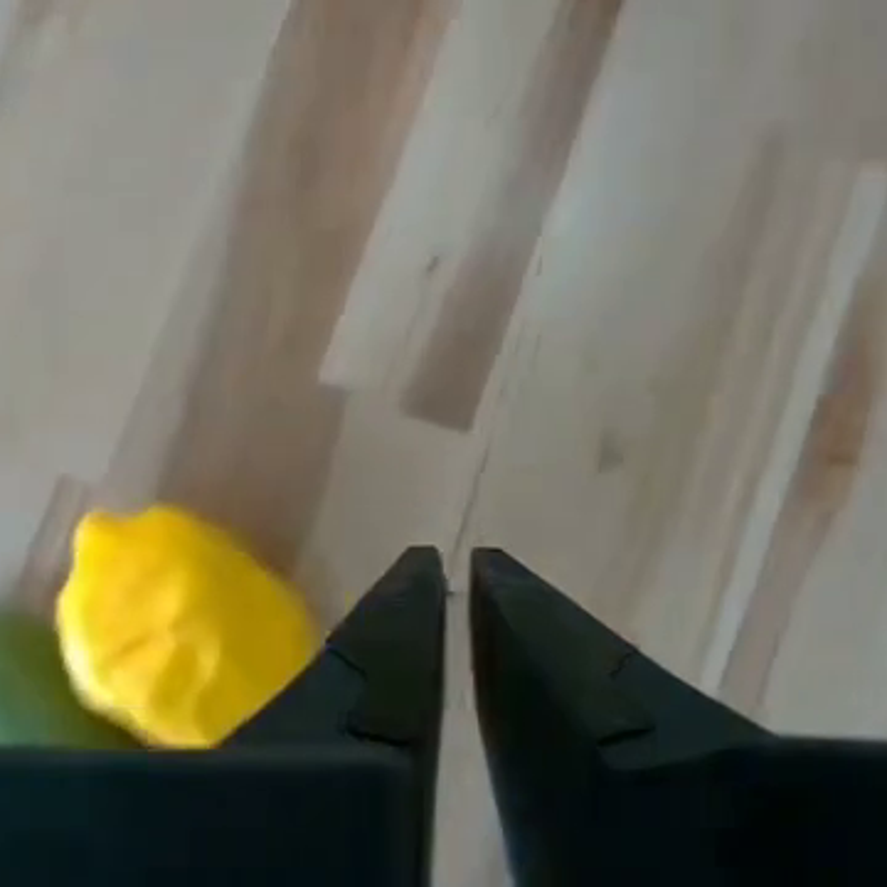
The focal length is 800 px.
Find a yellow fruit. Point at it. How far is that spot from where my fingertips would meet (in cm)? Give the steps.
Where the fingertips would meet: pixel (463, 589), depth ≈ 11.0 cm
Yellow fruit: pixel (190, 639), depth ≈ 16.5 cm
Forward = object depth - fingertip depth = 16.5 - 11.0 = 5.5 cm
Right of the fingertips ≈ -5.1 cm
Down from the fingertips ≈ 2.0 cm
Distance = sqrt(forward^2 + right^2 + down^2) = sqrt(5.5^2 + (-5.1)^2 + 2.0^2) = 7.8 cm
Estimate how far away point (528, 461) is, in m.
0.212
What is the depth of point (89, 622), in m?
0.163
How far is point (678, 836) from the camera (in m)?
0.046
